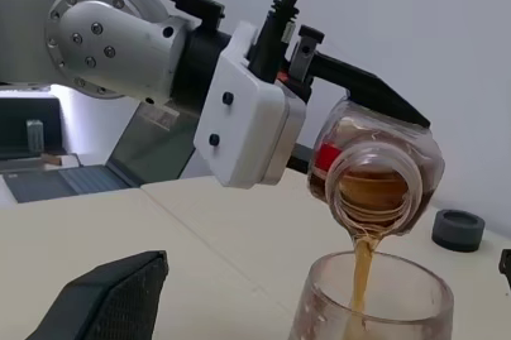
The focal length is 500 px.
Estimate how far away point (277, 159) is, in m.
0.209
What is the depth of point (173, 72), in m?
0.242
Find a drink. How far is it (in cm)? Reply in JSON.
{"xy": [357, 283], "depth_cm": 24.4}
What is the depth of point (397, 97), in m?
0.248
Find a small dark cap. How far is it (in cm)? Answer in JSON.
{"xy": [458, 230], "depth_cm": 61.4}
